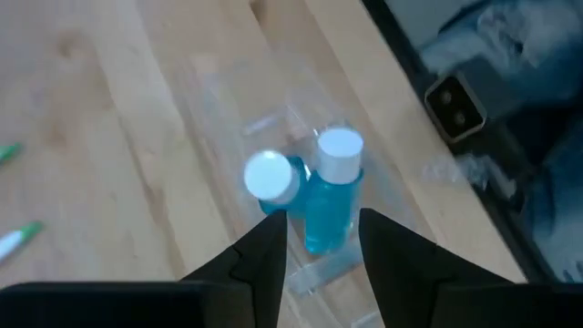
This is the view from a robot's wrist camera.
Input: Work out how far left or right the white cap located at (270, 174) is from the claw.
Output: Left 2.1 cm
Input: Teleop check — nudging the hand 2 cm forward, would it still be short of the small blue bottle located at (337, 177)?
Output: Yes
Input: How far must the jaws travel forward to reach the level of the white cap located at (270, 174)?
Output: 2.5 cm
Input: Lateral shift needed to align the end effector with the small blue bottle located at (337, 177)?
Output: Right 1.1 cm
